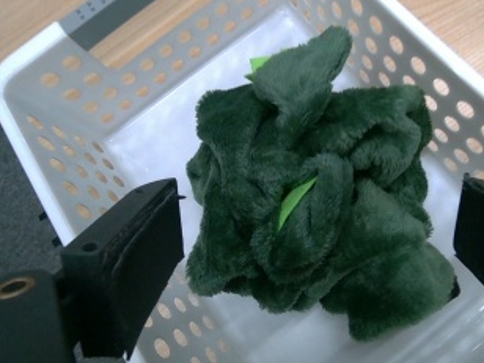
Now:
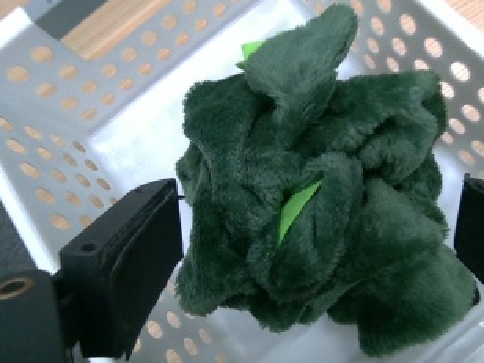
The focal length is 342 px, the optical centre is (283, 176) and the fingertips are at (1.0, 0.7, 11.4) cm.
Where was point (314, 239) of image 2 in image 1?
[309, 226]
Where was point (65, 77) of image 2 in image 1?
[89, 84]
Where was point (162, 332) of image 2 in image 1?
[171, 314]
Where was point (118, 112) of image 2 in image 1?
[133, 116]
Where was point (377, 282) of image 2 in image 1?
[366, 272]
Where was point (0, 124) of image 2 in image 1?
[33, 124]
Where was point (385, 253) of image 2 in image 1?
[372, 245]
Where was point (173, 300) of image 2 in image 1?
[182, 284]
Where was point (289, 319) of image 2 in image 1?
[286, 302]
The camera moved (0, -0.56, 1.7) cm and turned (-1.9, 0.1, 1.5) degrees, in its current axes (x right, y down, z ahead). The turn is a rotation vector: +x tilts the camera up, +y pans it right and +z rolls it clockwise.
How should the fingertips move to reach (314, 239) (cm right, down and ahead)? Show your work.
Match in image 1: (309, 226)
Lens distortion: small
Without the rotation = (309, 226) rotated by (1.9, -0.1, -1.5) degrees = (309, 214)
Parallax in y = 214 - 239 = -25 px
Pixels from centre = 214 - 176 = 38 px
Depth = (focal length * move down - pixels from centre * move ahead) / parallax = (342 * (-0.56) - 38 * 1.7) / (-25) = (-191.52 - 64.6) / (-25) = -256.12 / (-25) = 10.2 cm
Right of the camera = (x - centre x) * depth / focal length = (314 - 283) * 10.2 / 342 = 0.9 cm
Down from the camera = (y - centre y) * depth / focal length = (239 - 176) * 10.2 / 342 = 1.9 cm
Offset = (right, down, depth) - fingertips = (0.9, 1.9, 10.2) - (1.0, 0.7, 11.4) = (-0.1, 1.2, -1.2) cm
Between the fingers? yes
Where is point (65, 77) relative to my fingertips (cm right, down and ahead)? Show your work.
Match in image 1: (89, 84)
Lens distortion: small
Without the rotation = (89, 84) rotated by (1.9, -0.1, -1.5) degrees = (84, 77)
Parallax in x = 84 - 65 = 19 px
Pixels from centre = 84 - 283 = -199 px
Depth = (focal length * move right - pixels from centre * move ahead) / parallax = (342 * 0 - (-199) * 1.7) / 19 = (0 - (-338.3)) / 19 = 338.3 / 19 = 17.8 cm
Right of the camera ~ -11.5 cm
Down from the camera ~ -5.2 cm
Offset = (right, down, depth) - fingertips = (-11.5, -5.2, 17.8) - (1.0, 0.7, 11.4) = (-12.5, -5.9, 6.4) cm
Between the fingers? no
